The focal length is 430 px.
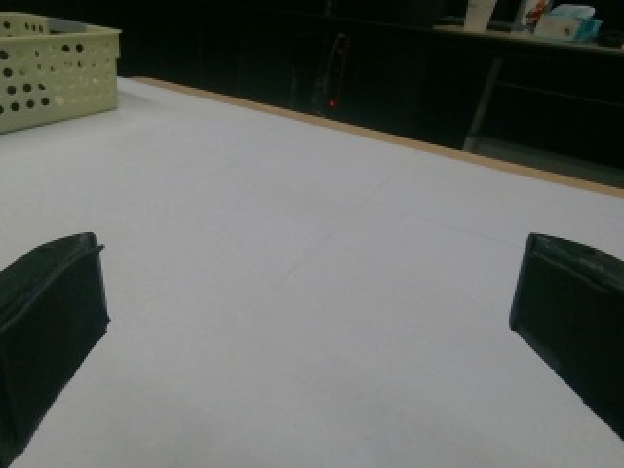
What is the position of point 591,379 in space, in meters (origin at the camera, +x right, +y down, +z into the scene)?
(0.048, 0.025, 0.078)

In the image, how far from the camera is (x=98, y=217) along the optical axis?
26.4cm

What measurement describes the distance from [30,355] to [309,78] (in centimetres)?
191.5

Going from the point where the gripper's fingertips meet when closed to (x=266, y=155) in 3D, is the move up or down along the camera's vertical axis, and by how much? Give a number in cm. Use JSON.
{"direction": "up", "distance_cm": 8.0}

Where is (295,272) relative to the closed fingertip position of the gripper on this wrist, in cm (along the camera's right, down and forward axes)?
(-0.8, 1.5, 12.8)

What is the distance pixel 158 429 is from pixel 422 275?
0.544 ft

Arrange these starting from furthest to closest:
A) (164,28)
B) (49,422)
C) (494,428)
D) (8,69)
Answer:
(164,28), (8,69), (494,428), (49,422)

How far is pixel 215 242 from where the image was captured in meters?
0.255

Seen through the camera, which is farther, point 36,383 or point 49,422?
point 49,422

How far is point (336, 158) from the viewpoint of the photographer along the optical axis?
40.5cm

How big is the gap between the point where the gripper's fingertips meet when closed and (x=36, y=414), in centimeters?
6.9

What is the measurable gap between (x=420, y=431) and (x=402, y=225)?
164 mm

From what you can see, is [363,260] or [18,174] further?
[18,174]

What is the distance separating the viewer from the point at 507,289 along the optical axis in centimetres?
25.4

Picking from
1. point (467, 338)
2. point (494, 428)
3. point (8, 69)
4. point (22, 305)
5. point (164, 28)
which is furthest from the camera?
point (164, 28)

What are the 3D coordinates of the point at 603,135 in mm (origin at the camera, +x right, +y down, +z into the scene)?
(969, -330, 1507)

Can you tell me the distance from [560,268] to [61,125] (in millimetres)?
454

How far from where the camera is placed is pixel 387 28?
1.082 meters

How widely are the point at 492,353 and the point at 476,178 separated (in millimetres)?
232

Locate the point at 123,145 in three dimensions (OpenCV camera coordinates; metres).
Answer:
(-0.174, -0.082, 0.375)

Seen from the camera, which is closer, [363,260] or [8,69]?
[363,260]

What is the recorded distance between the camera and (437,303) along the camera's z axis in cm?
23.3

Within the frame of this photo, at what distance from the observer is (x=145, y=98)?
0.519m

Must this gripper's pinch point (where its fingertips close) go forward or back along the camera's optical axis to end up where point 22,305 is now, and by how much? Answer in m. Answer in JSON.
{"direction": "back", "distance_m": 0.054}

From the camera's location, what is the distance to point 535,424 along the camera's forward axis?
0.574ft

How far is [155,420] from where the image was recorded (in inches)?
5.92

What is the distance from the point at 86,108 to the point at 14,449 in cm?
46.0
